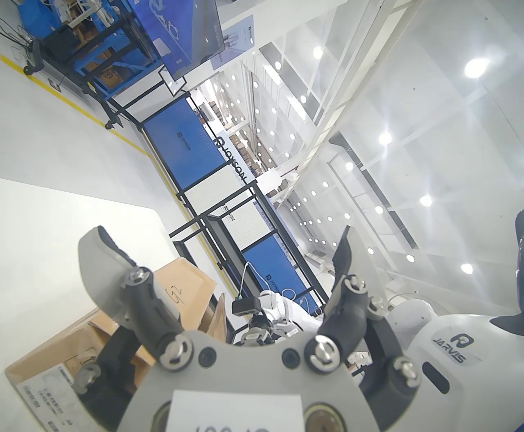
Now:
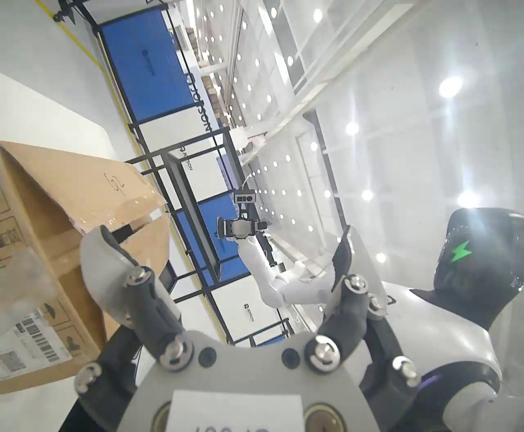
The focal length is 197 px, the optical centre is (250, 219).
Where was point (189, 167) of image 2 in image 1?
[231, 218]
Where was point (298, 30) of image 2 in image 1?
[303, 72]
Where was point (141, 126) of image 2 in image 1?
[186, 193]
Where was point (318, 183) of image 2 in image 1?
[365, 201]
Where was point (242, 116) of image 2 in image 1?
[271, 158]
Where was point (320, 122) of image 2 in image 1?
[349, 142]
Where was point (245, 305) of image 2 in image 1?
hidden
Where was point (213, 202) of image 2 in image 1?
[258, 246]
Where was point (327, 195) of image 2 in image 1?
[380, 211]
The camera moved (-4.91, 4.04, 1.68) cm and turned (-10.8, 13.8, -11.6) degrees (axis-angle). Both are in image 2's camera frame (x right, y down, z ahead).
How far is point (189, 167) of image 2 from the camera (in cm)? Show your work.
In image 1: (231, 218)
Lens distortion: small
With the camera's turn undone = (231, 218) rotated by (10.8, -13.8, 11.6) degrees = (185, 170)
Shift in x = 185 - 189 = -4 px, too small to triangulate
Depth by eye ≈ 304.4 cm
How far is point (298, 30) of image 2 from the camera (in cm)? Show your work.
In image 1: (303, 72)
Lens distortion: too large to triangulate
Depth by eye ≈ 405.9 cm
